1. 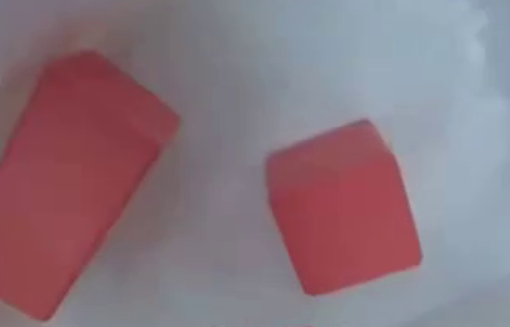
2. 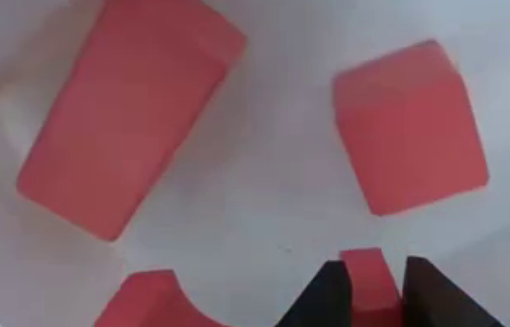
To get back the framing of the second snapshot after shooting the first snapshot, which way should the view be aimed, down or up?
down
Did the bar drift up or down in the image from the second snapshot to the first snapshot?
down
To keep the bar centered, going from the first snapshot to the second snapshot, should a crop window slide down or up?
up
